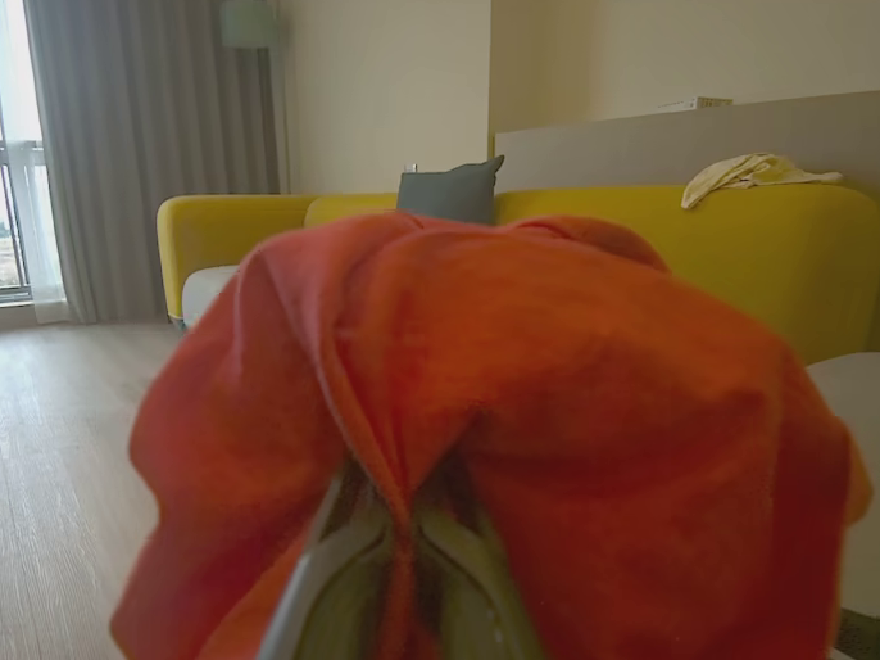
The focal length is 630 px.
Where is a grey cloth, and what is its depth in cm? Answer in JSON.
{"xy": [159, 123], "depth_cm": 322.0}
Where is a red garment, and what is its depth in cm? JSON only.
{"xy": [409, 338], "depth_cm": 9.4}
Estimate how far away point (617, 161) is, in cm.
185.6
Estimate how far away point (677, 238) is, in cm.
145.6
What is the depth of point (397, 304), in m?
0.098
